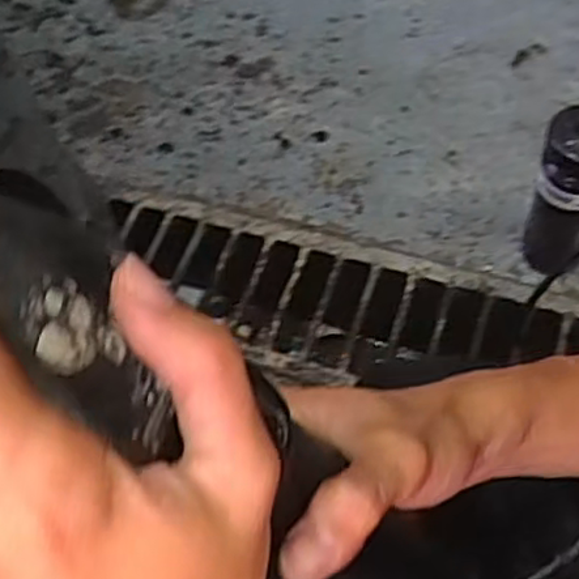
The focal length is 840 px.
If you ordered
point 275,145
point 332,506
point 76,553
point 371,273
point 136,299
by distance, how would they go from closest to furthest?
point 76,553, point 136,299, point 332,506, point 371,273, point 275,145

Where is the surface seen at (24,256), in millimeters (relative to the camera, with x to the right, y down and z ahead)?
(-65, -8, 209)

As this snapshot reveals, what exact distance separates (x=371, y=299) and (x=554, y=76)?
0.464 m

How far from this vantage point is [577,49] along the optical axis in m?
1.273

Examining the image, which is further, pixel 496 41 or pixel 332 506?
pixel 496 41

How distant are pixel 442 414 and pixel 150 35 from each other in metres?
1.162

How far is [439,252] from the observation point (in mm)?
1112

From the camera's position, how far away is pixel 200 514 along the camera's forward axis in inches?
8.04

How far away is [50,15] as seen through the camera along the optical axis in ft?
4.639

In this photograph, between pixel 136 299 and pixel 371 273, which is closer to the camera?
pixel 136 299

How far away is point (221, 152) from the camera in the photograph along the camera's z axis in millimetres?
1232

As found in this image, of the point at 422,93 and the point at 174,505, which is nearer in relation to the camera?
the point at 174,505

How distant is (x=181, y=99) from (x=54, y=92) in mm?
194

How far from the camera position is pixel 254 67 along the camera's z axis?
1312mm

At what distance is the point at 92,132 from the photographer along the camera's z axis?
1272 mm

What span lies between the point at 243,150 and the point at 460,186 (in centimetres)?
31.8

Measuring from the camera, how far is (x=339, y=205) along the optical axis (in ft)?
3.813

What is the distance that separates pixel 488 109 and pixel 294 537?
107.3 cm

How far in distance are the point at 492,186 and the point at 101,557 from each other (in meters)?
1.041

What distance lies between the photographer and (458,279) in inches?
42.79

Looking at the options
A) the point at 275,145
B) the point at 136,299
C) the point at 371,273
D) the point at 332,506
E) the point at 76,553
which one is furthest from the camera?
the point at 275,145

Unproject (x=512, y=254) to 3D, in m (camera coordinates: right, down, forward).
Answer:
(0.295, -0.047, 1.096)

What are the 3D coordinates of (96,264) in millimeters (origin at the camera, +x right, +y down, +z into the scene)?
(-51, -7, 225)
